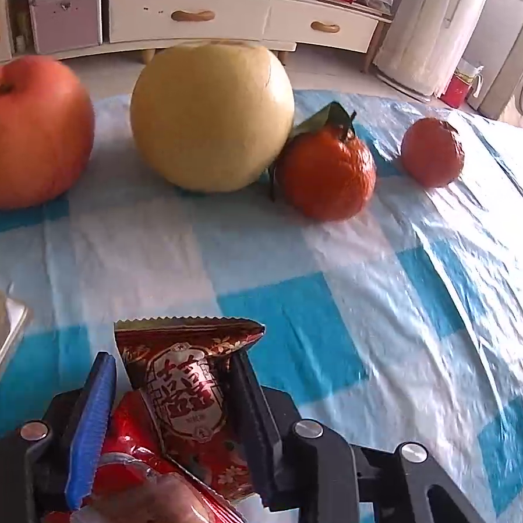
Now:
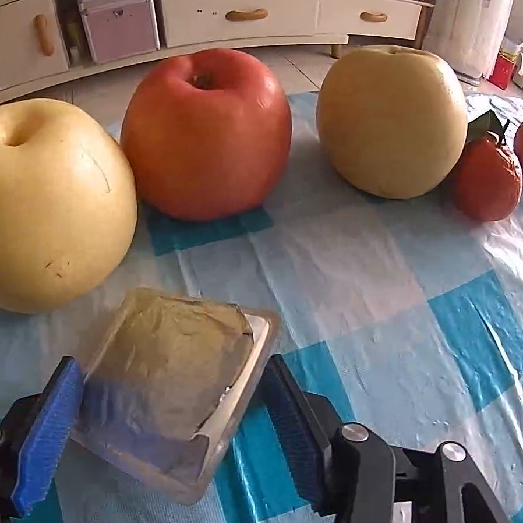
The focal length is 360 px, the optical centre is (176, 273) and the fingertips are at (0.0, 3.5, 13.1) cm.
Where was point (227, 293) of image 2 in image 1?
[10, 275]
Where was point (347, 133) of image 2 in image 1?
[156, 129]
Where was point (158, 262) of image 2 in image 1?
out of view
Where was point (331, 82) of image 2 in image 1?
[142, 80]
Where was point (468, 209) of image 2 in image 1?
[300, 207]
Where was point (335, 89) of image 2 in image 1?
[144, 87]
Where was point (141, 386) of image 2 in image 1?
out of view
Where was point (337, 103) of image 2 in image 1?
[147, 100]
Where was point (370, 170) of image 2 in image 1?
[178, 165]
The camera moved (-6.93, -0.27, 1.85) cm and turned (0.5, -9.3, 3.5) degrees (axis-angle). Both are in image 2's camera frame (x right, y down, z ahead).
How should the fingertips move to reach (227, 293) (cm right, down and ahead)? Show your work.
Match in image 1: (10, 275)
Lens distortion: too large to triangulate
Depth by eye ≈ 14.3 cm
Right of the camera = (x - centre x) × depth / focal length = (227 - 176) × 14.3 / 360 = 2.0 cm
Down from the camera = (y - centre y) × depth / focal length = (293 - 273) × 14.3 / 360 = 0.8 cm
From the fingertips = (right, down, depth) - fingertips = (2.0, 0.8, 14.3) - (0.0, 3.5, 13.1) = (2.0, -2.7, 1.2) cm
Between the fingers? no
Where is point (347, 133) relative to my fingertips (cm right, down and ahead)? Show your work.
Match in image 1: (156, 129)
Lens distortion: too large to triangulate
Depth by eye ≈ 14.0 cm
Right of the camera ≈ 7.8 cm
Down from the camera ≈ -6.3 cm
From the fingertips = (right, down, depth) - fingertips = (7.8, -6.3, 14.0) - (0.0, 3.5, 13.1) = (7.8, -9.8, 0.9) cm
Between the fingers? no
